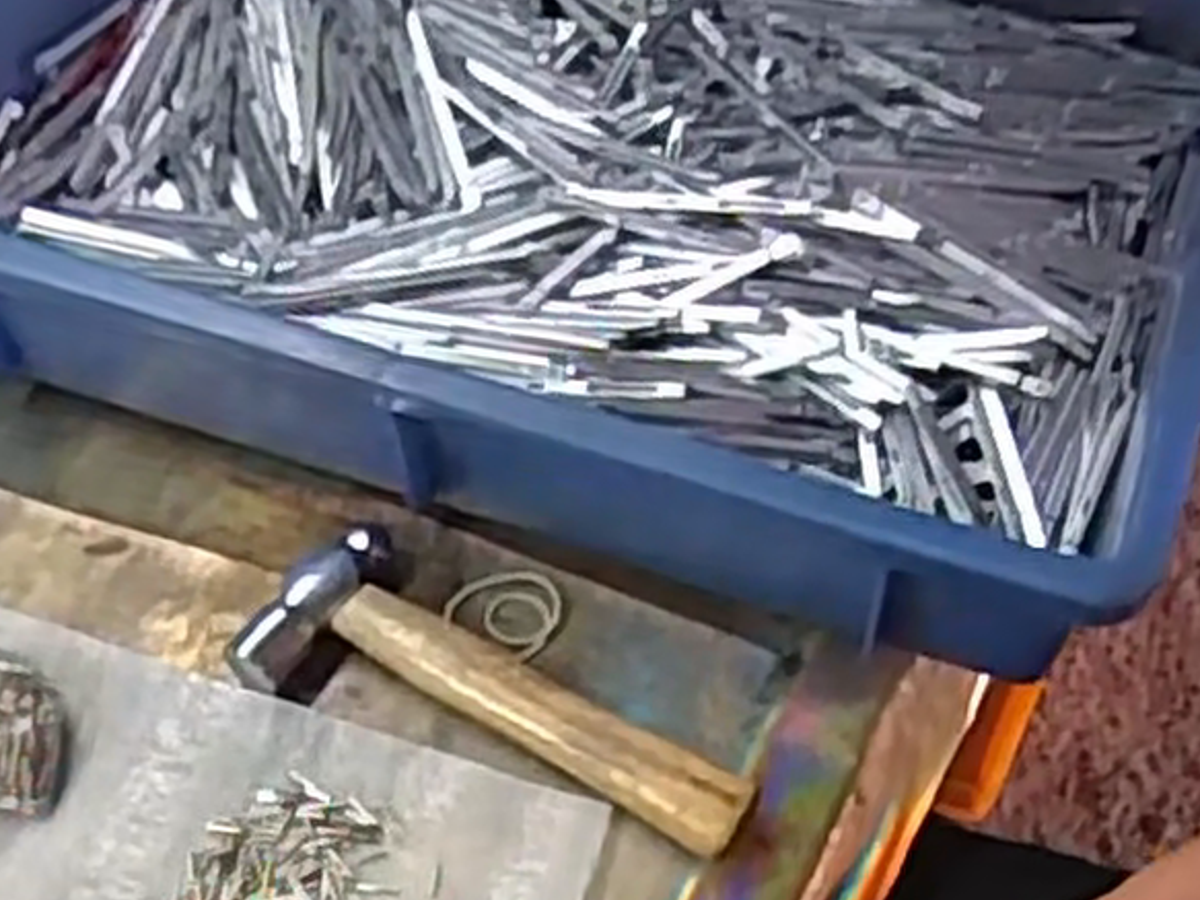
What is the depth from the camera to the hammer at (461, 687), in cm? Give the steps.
Opposite edges: (256, 613), (752, 806)
True size parallel to the image plane ≈ 15.8 cm
Size in pixels = √((752 - 256)² + (806 - 613)²) = 532 px
Focal length ≈ 1560 px
Depth = focal length · true size / size in pixels = 1560 · 15.8 / 532 = 46.3 cm
